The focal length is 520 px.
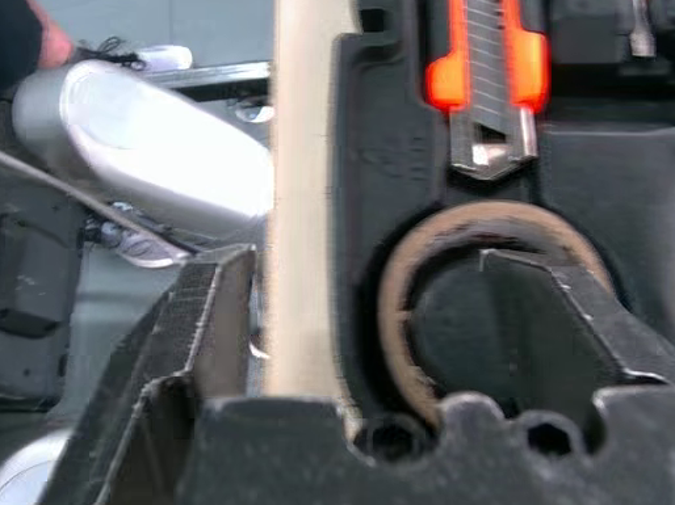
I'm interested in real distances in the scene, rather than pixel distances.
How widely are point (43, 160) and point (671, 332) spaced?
0.350 m

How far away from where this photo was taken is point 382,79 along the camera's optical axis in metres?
0.134

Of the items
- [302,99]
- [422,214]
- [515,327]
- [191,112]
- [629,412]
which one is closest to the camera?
[629,412]

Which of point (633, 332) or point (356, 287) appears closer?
point (633, 332)

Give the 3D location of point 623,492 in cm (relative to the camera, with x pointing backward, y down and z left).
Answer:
(-5.0, 2.3, -2.7)

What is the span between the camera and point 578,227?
11.7 cm

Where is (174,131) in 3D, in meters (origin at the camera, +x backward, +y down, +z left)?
(-0.359, -0.084, 0.113)

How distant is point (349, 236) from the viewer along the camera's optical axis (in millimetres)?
117

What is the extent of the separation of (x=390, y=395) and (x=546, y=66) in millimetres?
91

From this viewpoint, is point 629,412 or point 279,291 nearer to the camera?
point 629,412

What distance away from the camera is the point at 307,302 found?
0.447ft

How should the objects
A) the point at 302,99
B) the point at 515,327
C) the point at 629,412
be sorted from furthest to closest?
1. the point at 302,99
2. the point at 515,327
3. the point at 629,412

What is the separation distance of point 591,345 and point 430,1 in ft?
0.352

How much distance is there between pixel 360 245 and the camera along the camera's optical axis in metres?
0.120

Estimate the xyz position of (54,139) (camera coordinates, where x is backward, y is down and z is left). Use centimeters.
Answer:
(-32.4, -7.1, 17.7)

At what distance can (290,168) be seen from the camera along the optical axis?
151mm

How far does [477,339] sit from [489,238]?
23 mm

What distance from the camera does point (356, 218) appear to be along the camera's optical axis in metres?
0.121

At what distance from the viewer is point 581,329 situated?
0.071m

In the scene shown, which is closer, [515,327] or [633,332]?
[633,332]

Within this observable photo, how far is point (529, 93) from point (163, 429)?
0.110 m

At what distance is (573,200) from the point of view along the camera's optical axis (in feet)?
0.390

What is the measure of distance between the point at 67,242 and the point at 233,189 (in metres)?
0.127
